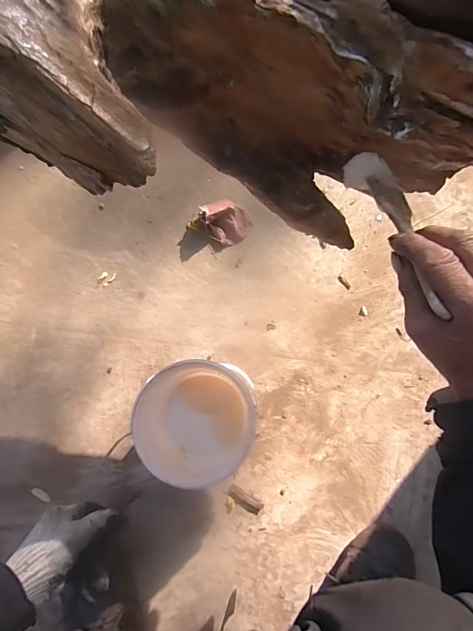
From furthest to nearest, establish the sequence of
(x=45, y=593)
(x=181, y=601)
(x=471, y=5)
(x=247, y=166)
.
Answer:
1. (x=181, y=601)
2. (x=45, y=593)
3. (x=247, y=166)
4. (x=471, y=5)

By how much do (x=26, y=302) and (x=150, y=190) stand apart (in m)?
0.307

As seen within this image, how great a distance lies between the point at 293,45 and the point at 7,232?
0.652 meters

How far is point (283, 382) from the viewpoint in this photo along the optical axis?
0.606 metres

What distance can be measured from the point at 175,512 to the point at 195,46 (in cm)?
60.2

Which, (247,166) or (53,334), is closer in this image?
(247,166)

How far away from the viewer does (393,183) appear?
1.133 feet

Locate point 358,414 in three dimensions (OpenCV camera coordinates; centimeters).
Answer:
(20.4, 16.6, 59.7)

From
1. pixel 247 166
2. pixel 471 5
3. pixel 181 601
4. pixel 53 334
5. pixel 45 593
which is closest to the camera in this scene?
pixel 471 5

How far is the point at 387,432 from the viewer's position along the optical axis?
0.597 m

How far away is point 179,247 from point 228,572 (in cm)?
54.2

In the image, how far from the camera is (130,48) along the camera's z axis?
21.9 centimetres

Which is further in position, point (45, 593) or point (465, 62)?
point (45, 593)

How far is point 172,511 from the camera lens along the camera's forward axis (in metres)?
0.573

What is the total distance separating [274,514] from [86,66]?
1.945 ft

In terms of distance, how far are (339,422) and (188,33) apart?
0.550 metres

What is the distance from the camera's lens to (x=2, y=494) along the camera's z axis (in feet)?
1.898

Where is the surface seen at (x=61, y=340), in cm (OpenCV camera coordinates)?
(-31.0, 4.4, 63.3)

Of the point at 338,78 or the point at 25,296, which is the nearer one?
the point at 338,78

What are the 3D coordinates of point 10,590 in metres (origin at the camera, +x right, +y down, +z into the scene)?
(-0.234, 0.285, 0.373)

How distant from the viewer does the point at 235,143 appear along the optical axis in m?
0.315

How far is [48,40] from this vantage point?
180 mm

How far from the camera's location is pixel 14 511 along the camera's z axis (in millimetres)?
571
